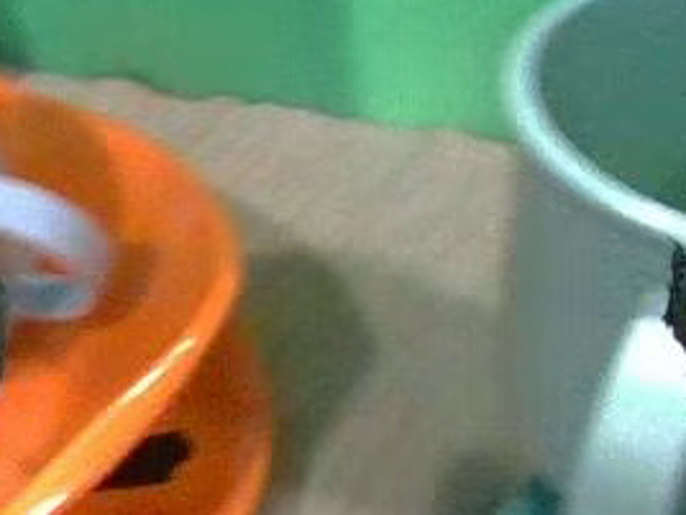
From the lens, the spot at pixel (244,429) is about 0.236 m away.
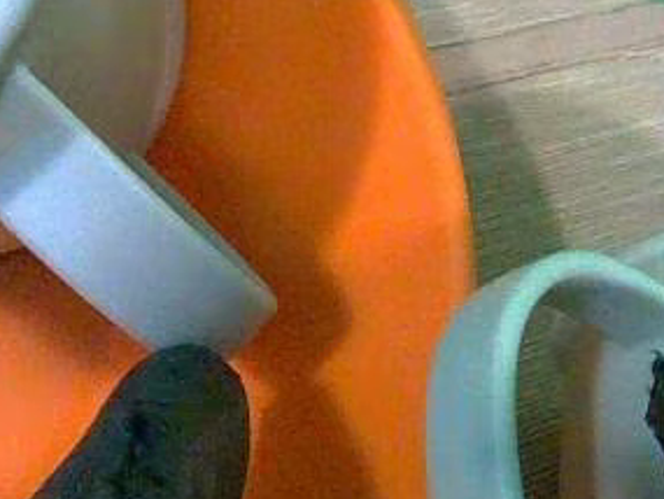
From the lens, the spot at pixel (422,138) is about 0.128 m away.
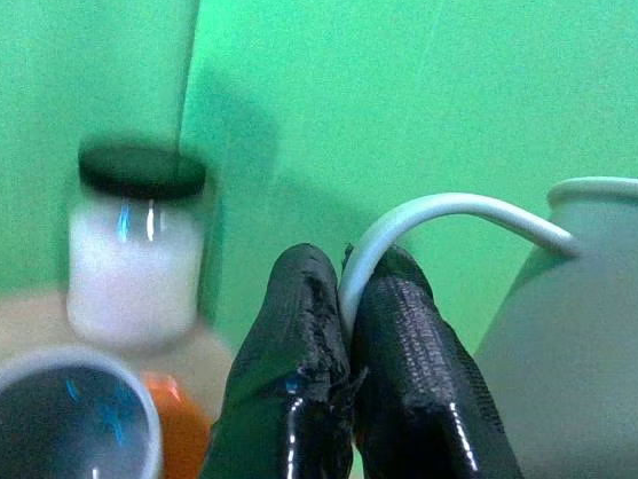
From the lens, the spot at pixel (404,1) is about 0.259 m away.
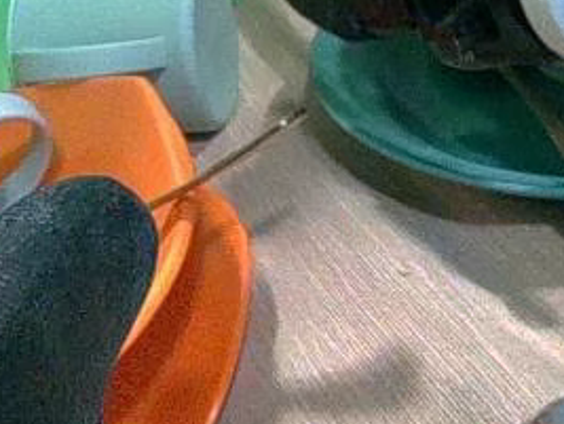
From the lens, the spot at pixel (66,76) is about 0.326 m away.
